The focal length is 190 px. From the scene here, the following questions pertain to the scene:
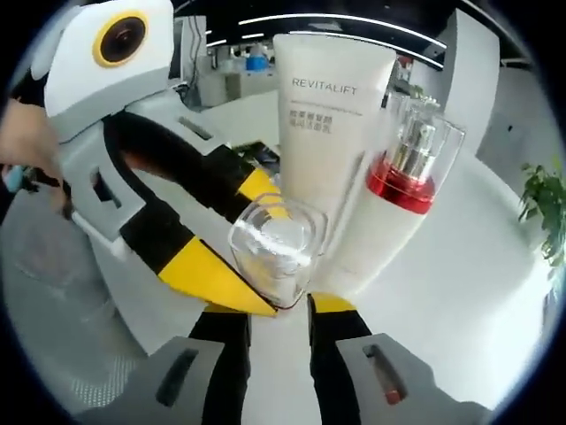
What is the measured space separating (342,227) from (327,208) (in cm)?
1.9

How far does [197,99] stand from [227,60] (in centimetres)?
115.3

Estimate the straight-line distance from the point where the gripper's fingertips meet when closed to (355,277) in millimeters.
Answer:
47

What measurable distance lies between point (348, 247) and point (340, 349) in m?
0.071

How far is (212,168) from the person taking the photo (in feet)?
0.268

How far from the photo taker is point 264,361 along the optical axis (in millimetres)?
119

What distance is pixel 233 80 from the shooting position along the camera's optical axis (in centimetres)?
264.9

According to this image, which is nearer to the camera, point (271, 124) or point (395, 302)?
point (395, 302)

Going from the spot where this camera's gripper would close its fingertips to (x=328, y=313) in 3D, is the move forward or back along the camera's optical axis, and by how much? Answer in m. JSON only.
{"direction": "back", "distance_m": 0.045}

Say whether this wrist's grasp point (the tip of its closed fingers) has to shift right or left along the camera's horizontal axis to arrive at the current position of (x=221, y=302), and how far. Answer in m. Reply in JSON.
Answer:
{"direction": "left", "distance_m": 0.032}

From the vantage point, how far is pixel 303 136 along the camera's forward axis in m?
0.093

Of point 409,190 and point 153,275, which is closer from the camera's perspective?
point 409,190

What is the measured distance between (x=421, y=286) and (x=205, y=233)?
26.4 centimetres

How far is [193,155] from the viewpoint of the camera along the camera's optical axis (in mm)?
80

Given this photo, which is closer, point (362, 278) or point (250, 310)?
point (250, 310)

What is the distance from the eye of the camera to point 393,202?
0.077 metres

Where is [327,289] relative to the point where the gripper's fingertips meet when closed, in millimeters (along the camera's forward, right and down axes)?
(34, 33, 15)

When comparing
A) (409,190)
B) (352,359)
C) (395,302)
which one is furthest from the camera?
(395,302)

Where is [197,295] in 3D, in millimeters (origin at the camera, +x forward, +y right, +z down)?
(56, -28, 28)

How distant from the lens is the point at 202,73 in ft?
9.082

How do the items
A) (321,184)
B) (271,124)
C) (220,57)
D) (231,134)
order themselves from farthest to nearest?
(220,57) > (271,124) > (231,134) > (321,184)

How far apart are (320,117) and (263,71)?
2.967m

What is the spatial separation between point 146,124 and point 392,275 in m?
0.247

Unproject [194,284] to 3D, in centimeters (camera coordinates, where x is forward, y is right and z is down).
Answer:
(5.6, -2.9, 2.4)

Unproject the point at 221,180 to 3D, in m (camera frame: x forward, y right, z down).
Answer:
(0.083, -0.027, -0.015)

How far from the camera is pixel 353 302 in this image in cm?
15.6

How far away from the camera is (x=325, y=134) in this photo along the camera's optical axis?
0.288ft
